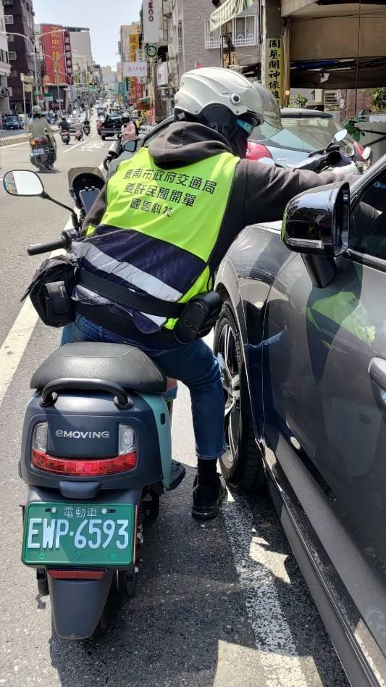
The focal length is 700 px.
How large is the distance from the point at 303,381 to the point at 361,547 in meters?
0.56

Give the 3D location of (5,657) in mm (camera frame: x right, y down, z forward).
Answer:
(-601, 1004, 2277)

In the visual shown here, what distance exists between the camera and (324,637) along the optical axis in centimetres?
238

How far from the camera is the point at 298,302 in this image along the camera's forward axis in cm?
219

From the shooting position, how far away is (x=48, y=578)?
2.06 metres

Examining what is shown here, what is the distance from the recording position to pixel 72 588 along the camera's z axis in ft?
6.69

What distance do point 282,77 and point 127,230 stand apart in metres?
14.8

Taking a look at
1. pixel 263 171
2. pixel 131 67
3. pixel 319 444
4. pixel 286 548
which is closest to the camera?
pixel 319 444

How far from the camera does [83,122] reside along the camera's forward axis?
51.3 m

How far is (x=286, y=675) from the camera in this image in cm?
221

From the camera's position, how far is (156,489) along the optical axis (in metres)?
2.46

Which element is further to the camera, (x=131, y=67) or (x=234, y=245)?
(x=131, y=67)

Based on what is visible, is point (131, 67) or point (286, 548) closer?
point (286, 548)

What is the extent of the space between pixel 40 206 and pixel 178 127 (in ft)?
33.8

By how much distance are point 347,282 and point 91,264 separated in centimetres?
93

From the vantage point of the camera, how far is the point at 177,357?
2552 mm

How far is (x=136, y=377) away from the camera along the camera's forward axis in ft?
7.02

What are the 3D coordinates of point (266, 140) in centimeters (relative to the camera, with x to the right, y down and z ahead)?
(82, -227, 768)

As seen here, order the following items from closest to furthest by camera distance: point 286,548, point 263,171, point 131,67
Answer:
point 263,171
point 286,548
point 131,67

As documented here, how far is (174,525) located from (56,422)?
1.17 m

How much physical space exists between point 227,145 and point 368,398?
1.22 metres

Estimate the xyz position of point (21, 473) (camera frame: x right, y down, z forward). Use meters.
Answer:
(-0.54, 0.41, 2.21)

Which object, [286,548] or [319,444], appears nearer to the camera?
[319,444]
